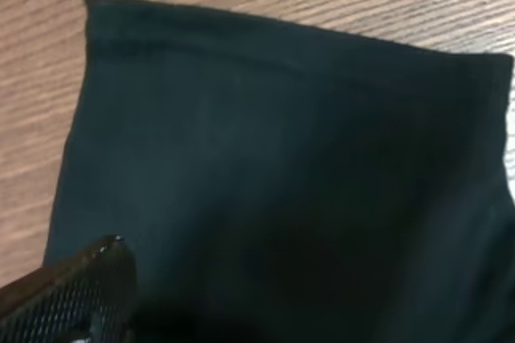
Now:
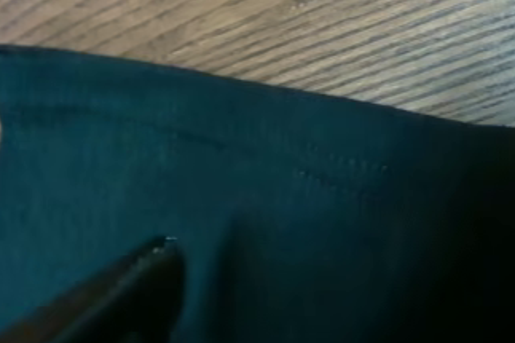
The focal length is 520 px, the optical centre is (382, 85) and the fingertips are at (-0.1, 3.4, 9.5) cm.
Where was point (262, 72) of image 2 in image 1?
[310, 21]
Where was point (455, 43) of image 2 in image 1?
[445, 6]
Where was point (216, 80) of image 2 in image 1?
[288, 26]
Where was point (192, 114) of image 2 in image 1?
[270, 50]
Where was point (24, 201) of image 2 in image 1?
[120, 117]
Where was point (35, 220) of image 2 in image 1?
[128, 130]
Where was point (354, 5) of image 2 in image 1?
out of view
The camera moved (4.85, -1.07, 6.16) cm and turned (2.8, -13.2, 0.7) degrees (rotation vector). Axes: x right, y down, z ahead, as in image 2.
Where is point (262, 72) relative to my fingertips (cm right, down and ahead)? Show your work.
Match in image 1: (310, 21)
Lens distortion: small
Without the rotation = (310, 21) rotated by (-2.8, 13.2, -0.7) degrees = (430, 47)
Shift in x = 430 - 262 = 168 px
Pixels from centre = 430 - 382 = 48 px
Depth = (focal length * move right - pixels from centre * move ahead) / shift = (520 * 4.85 - 48 * 6.16) / 168 = (2522 - 295.68) / 168 = 2226.32 / 168 = 13.3 cm
Right of the camera = (x - centre x) * depth / focal length = (262 - 382) * 13.3 / 520 = -3.1 cm
Down from the camera = (y - centre y) * depth / focal length = (72 - 85) * 13.3 / 520 = -0.3 cm
Offset = (right, down, depth) - fingertips = (-3.1, -0.3, 13.3) - (-0.1, 3.4, 9.5) = (-3.0, -3.7, 3.8) cm
Would the fingertips close on that exact spot? no
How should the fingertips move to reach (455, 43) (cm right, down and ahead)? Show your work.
Match in image 1: (445, 6)
Lens distortion: small
Without the rotation = (445, 6) rotated by (-2.8, 13.2, -0.7) degrees = (571, 27)
Shift in x = 571 - 455 = 116 px
Pixels from centre = 571 - 382 = 189 px
Depth = (focal length * move right - pixels from centre * move ahead) / shift = (520 * 4.85 - 189 * 6.16) / 116 = (2522 - 1164.24) / 116 = 1357.76 / 116 = 11.7 cm
Right of the camera = (x - centre x) * depth / focal length = (455 - 382) * 11.7 / 520 = 1.6 cm
Down from the camera = (y - centre y) * depth / focal length = (43 - 85) * 11.7 / 520 = -0.9 cm
Offset = (right, down, depth) - fingertips = (1.6, -0.9, 11.7) - (-0.1, 3.4, 9.5) = (1.7, -4.3, 2.2) cm
Would the fingertips close on that exact spot? no
